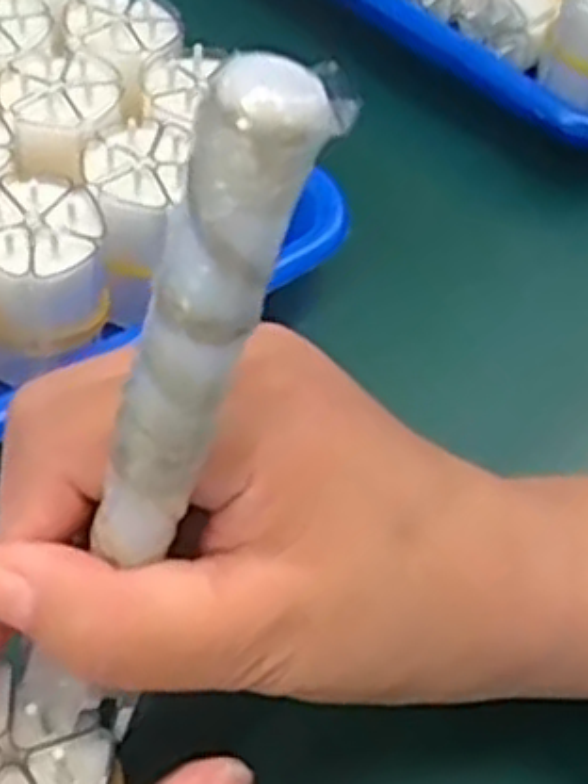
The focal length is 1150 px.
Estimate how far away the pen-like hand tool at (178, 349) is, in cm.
19.7
